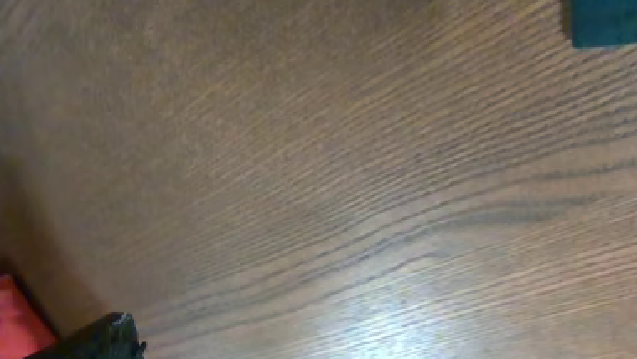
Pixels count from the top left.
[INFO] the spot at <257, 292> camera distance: 0.276 m.
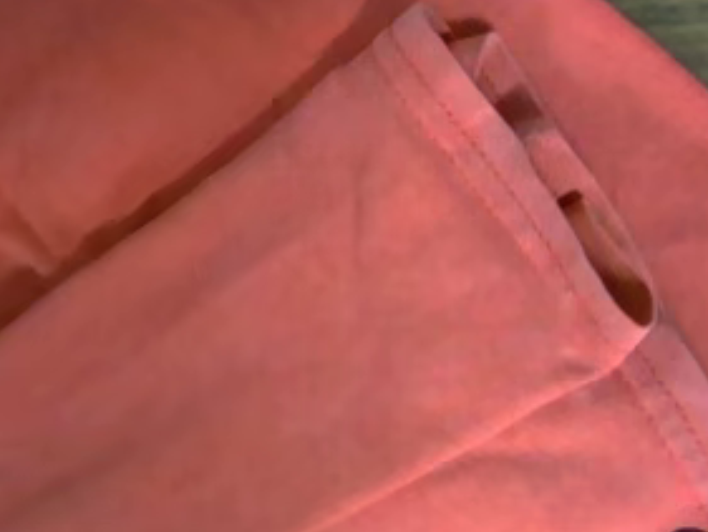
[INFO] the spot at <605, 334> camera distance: 0.189 m.
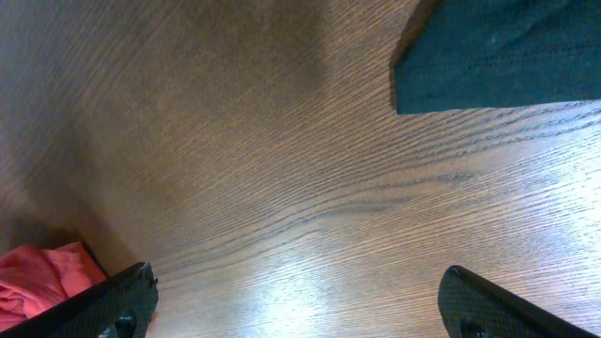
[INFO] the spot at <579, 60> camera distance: 0.127 m.
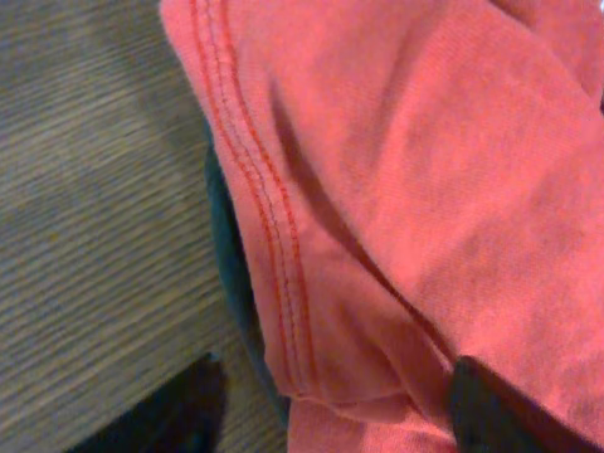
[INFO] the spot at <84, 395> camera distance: 0.112 m.
